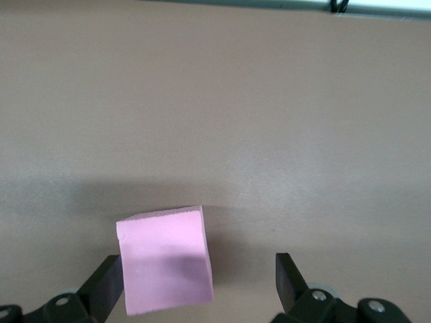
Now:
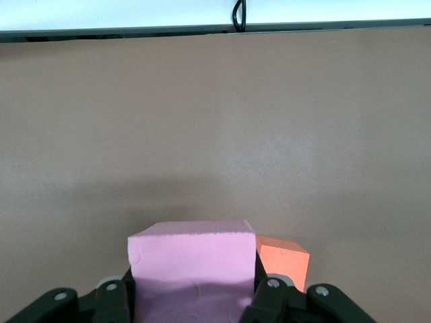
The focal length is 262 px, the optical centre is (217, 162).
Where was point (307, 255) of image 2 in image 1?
out of view
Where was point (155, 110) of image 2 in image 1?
[210, 113]
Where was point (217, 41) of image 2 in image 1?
[310, 22]
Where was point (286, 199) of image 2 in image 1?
[405, 272]
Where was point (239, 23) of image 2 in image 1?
[338, 2]
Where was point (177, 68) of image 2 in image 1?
[248, 55]
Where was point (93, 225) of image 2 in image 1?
hidden
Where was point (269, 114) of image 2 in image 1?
[381, 136]
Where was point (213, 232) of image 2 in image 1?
moved
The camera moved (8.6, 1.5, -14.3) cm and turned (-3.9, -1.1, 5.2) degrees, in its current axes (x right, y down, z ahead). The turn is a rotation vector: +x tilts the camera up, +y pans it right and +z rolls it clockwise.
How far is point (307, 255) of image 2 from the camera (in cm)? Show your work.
Same point in image 1: out of view, so can't triangulate
Depth by eye ≈ 32.5 cm
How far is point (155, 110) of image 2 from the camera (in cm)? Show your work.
Same point in image 1: (210, 113)
Lens distortion: small
Corrected for the turn = (210, 113) rotated by (3.9, 1.1, -5.2) degrees = (210, 95)
Parallax in x = 210 − 155 = 55 px
Pixels from centre = 210 − 217 = -7 px
Depth = (focal length × move right − pixels from centre × move ahead) / parallax = (262 × 8.6 − (-7) × (-14.3)) / 55 = (2253.2 − 100.1) / 55 = 2153.1 / 55 = 39.1 cm
